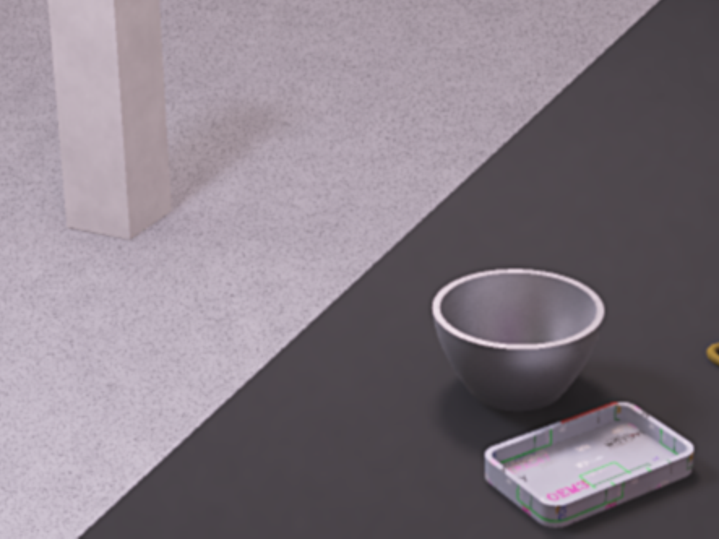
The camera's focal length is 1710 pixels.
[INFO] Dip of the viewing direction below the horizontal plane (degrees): 26
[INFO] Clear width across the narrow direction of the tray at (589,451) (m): 0.054
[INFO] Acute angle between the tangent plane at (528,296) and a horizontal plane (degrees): 75
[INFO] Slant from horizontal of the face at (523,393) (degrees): 62
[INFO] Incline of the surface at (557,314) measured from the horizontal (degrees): 70
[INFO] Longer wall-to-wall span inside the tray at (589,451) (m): 0.088
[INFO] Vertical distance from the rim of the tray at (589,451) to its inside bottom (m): 0.009
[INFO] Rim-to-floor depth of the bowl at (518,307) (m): 0.040
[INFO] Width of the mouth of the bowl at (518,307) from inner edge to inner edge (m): 0.084
